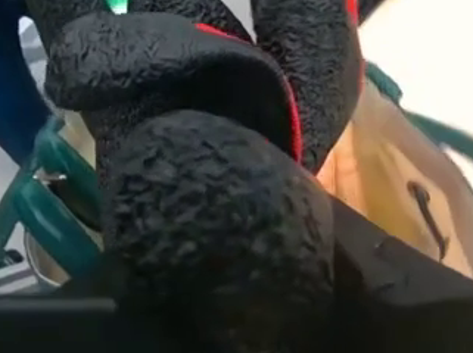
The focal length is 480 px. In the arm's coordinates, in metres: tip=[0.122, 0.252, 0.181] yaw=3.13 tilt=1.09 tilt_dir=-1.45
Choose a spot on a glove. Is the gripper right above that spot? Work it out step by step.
Glove: at (218, 84)
Going straight down, the gripper lands at: (245, 195)
Error right in the picture: about 0.001 m
Error up in the picture: about 0.003 m
Picture right, in the arm's axes = (cos(yaw), sin(yaw)) = (cos(3.13), sin(3.13)) = (-1.000, 0.012)
Picture up, in the arm's axes = (-sin(yaw), cos(yaw)) = (-0.012, -1.000)
Move = error right * picture right + error up * picture up = 0.001 * (-1.000, 0.012) + 0.003 * (-0.012, -1.000) = (-0.001, -0.003) m
Target = tip + move = (0.122, 0.252) + (-0.001, -0.003) = (0.121, 0.249) m
Length of the move = sqrt((-0.001)^2 + (-0.003)^2) = 0.003 m
Lined up (within 0.02 m)? 0.003 < 0.02, so yes
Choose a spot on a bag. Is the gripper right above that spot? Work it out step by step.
Bag: at (425, 216)
Going straight down, the gripper lands at: (245, 195)
Error right in the picture: about 0.051 m
Error up in the picture: about 0.021 m (as if seen from straight overhead; perspective puts the point's pixel below the landing spot)
Picture right, in the arm's axes = (cos(yaw), sin(yaw)) = (cos(3.13), sin(3.13)) = (-1.000, 0.012)
Picture up, in the arm's axes = (-sin(yaw), cos(yaw)) = (-0.012, -1.000)
Move = error right * picture right + error up * picture up = 0.051 * (-1.000, 0.012) + 0.021 * (-0.012, -1.000) = (-0.051, -0.020) m
Target = tip + move = (0.122, 0.252) + (-0.051, -0.020) = (0.071, 0.232) m
Length of the move = sqrt((-0.051)^2 + (-0.020)^2) = 0.055 m
Lined up (within 0.02 m)? 0.055 >= 0.02, so no
